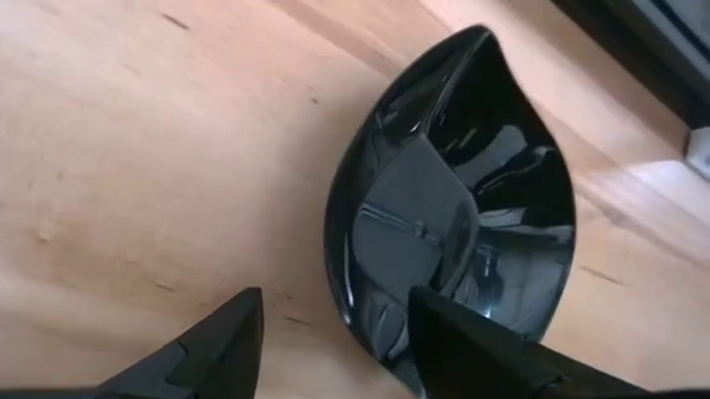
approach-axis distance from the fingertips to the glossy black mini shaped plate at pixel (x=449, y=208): 2.5 cm
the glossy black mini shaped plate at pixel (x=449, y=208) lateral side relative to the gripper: right
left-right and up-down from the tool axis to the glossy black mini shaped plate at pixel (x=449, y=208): right: 3.5 cm, then up: 2.0 cm
